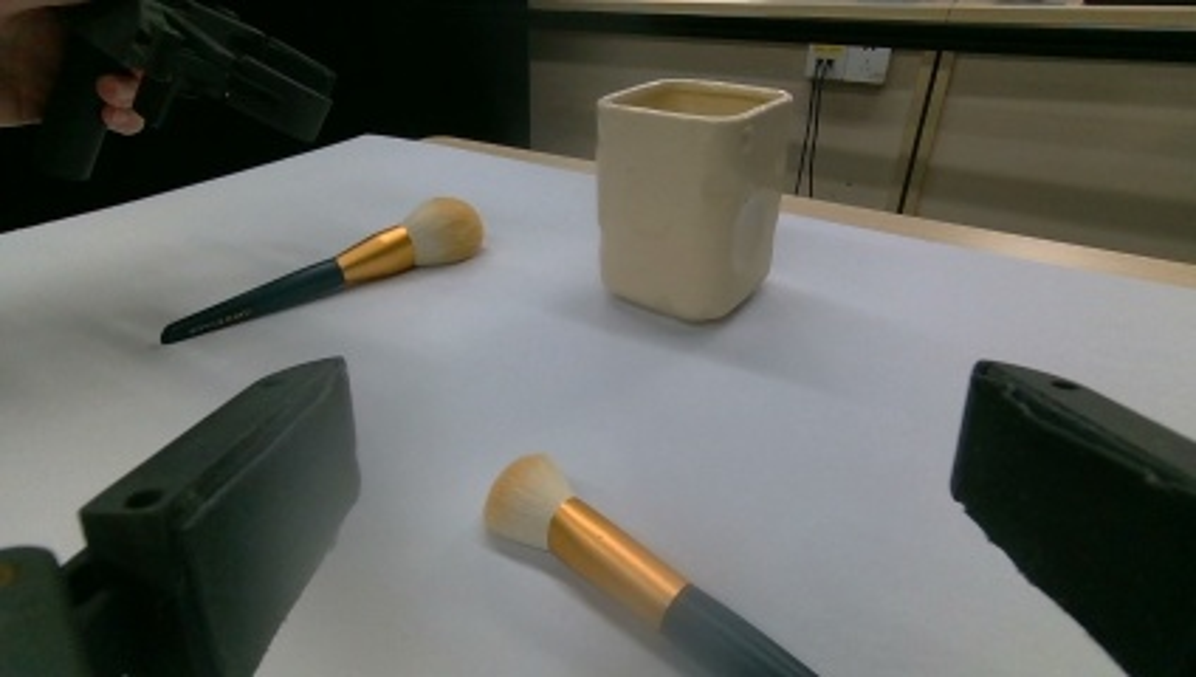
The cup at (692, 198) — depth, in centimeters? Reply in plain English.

The estimated depth of the cup at (692, 198) from the camera is 28.7 centimeters.

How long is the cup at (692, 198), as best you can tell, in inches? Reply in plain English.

The longest side of the cup at (692, 198) is approximately 5.4 inches.

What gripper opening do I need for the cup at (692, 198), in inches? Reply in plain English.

A gripper closing on the cup at (692, 198) needs an opening of about 3.7 inches.

